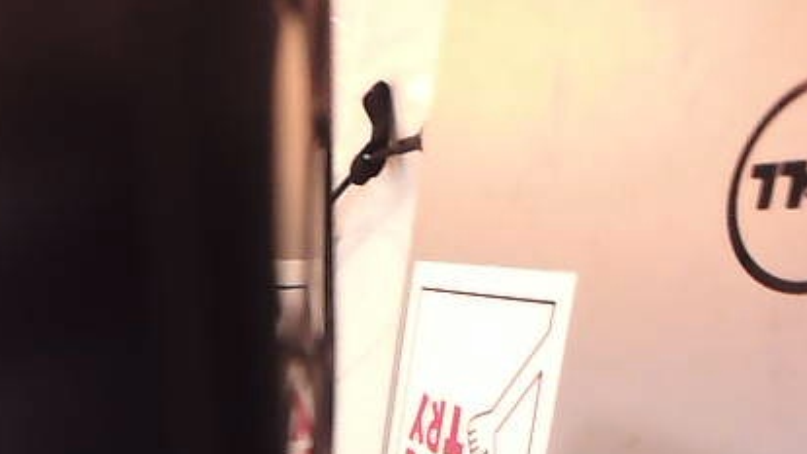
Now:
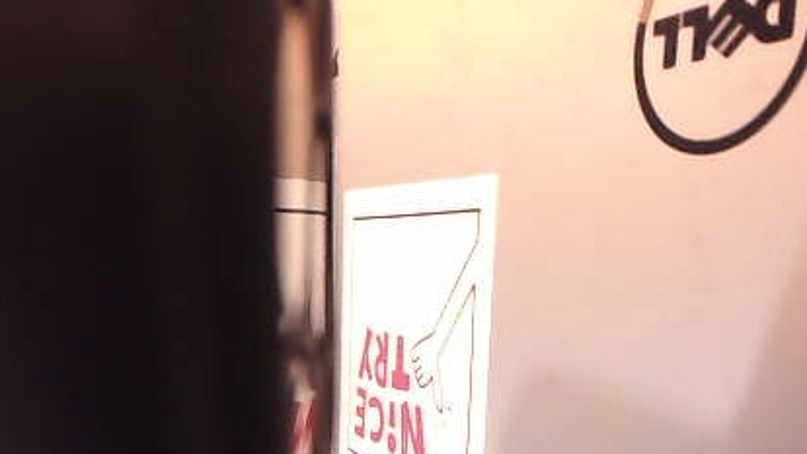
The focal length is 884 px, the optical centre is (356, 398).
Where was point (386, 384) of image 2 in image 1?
[438, 450]
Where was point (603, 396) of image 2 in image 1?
out of view
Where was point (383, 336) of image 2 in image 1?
[439, 403]
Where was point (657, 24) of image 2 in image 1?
[756, 167]
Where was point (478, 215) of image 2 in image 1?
[552, 308]
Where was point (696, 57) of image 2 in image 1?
[791, 205]
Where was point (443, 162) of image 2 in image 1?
[523, 253]
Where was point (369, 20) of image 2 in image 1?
[461, 107]
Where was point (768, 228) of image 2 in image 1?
out of view
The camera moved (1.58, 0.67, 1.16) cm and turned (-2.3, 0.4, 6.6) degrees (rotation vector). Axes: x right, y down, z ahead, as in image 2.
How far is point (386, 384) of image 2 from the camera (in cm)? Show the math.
Match in image 1: (438, 450)
Lens distortion: small
With the camera's turn undone = (438, 450) rotated by (2.3, -0.4, -6.6) degrees = (435, 405)
Parallax in x = 435 - 386 = 49 px
Pixels from centre = 435 - 356 = 79 px
Depth = (focal length * move right - pixels from centre * move ahead) / parallax = (884 * 1.58 - 79 * 1.16) / 49 = (1396.72 - 91.64) / 49 = 1305.08 / 49 = 26.6 cm
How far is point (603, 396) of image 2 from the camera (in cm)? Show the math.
Match in image 1: out of view, so can't triangulate
Estimated depth: about 17.5 cm
